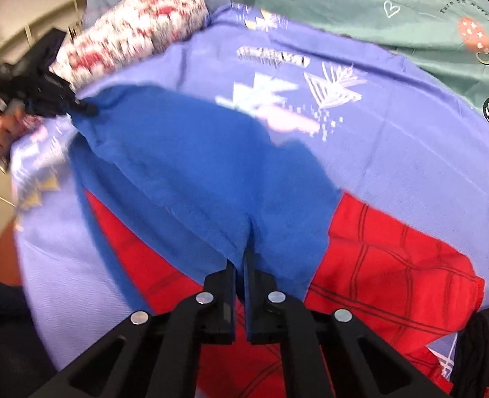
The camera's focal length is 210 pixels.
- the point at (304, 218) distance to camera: 15.6 cm
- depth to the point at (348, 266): 13.3 cm
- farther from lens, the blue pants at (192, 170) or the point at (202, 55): The point at (202, 55)
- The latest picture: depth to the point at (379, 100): 28.9 cm
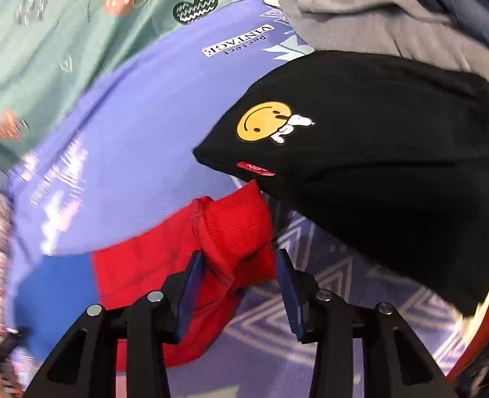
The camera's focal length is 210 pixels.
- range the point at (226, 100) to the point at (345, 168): 24.9 cm
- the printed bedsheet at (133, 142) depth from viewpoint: 31.6 cm
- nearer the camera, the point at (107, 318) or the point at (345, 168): The point at (107, 318)
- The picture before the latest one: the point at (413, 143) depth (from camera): 24.3 cm
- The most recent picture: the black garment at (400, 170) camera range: 7.7 cm
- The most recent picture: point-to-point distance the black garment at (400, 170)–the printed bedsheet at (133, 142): 36.1 cm
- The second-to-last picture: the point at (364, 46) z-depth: 36.4 cm
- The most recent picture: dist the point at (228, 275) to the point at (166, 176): 17.4 cm
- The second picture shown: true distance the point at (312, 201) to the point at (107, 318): 10.8 cm
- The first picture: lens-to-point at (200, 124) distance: 21.5 cm
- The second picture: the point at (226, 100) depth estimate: 29.0 cm
